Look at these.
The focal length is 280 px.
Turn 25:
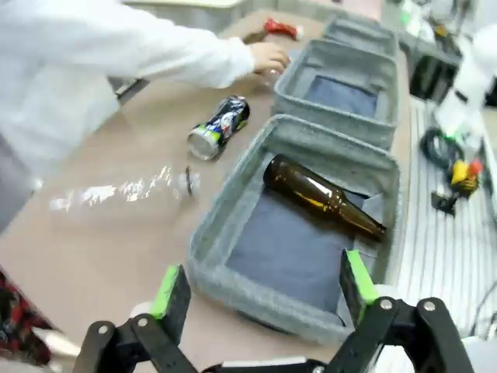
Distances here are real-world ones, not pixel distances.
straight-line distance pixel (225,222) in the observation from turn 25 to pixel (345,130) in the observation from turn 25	24.6 centimeters.
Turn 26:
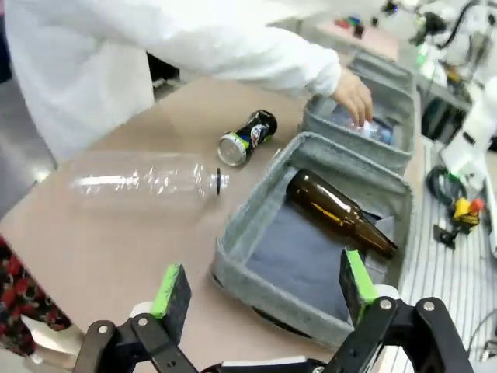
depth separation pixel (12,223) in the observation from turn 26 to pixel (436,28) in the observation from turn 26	34.6 centimeters.
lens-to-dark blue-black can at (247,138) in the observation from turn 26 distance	48.3 centimeters.
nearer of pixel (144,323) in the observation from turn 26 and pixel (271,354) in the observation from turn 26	Pixel (144,323) in the observation from turn 26.
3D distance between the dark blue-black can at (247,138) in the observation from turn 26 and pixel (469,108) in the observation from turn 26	187.6 centimeters.
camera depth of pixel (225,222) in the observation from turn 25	38.3 centimeters.
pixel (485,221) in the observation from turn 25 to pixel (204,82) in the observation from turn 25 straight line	81.5 centimeters.
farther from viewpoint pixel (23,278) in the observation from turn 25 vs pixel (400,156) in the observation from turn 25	Pixel (400,156) in the observation from turn 25.
